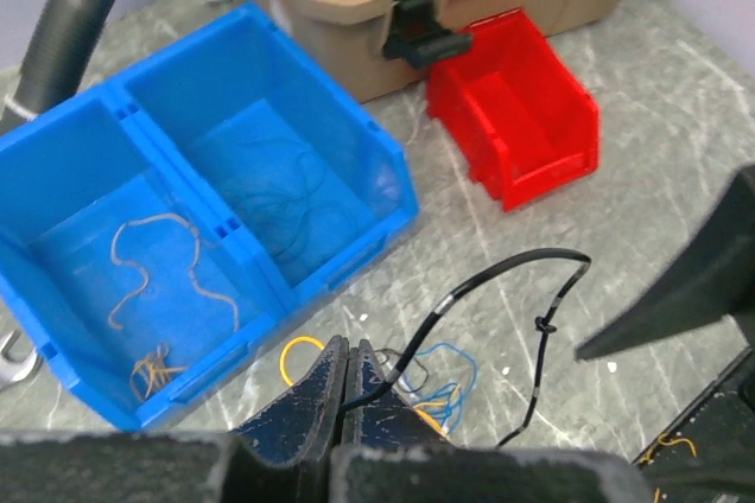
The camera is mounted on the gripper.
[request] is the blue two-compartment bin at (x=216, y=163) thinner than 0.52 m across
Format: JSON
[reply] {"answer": true}
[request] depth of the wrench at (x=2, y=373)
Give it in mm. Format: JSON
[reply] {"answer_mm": 433}
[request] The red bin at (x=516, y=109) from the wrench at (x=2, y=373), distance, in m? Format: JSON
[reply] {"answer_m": 0.574}
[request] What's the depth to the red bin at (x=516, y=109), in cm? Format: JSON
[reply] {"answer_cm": 58.4}
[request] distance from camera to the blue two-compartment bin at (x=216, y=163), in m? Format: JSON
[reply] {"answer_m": 0.523}
